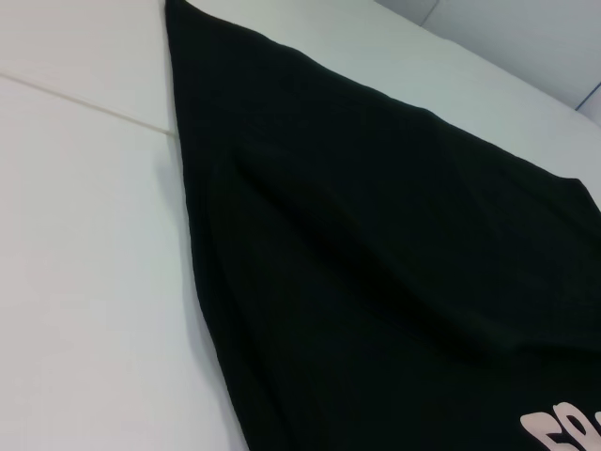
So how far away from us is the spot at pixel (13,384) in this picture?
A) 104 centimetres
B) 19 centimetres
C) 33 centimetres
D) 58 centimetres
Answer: B
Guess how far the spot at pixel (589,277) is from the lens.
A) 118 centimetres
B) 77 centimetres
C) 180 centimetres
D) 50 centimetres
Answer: D
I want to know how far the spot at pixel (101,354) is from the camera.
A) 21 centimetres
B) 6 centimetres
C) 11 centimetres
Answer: A
